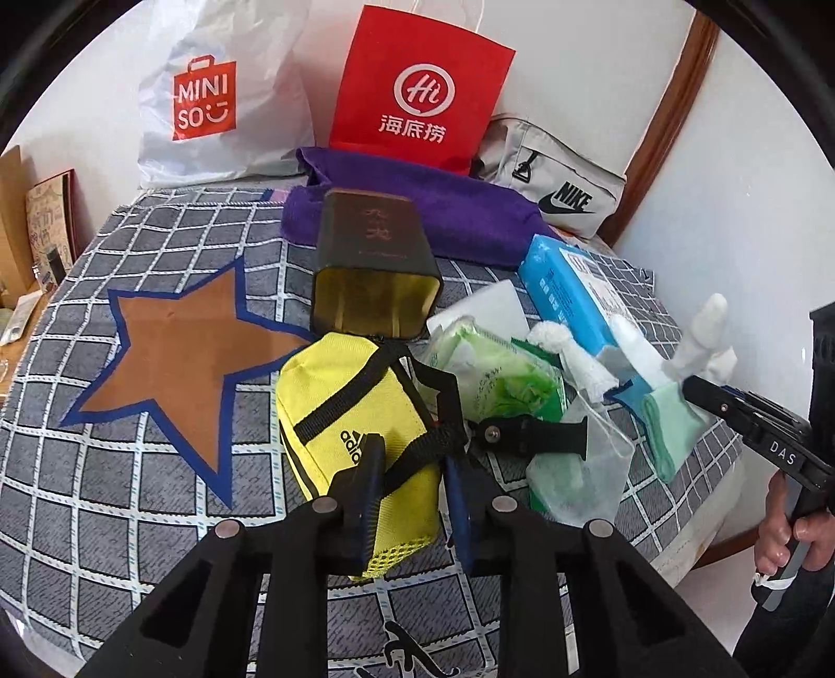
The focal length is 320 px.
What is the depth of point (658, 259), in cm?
59.1
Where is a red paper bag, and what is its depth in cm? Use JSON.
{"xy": [418, 89], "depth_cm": 32.2}
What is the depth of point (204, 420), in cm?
15.2
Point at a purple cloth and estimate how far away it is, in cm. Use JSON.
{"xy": [449, 209], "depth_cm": 40.0}
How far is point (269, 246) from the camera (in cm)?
25.4
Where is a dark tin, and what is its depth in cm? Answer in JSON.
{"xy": [371, 261], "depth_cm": 18.1}
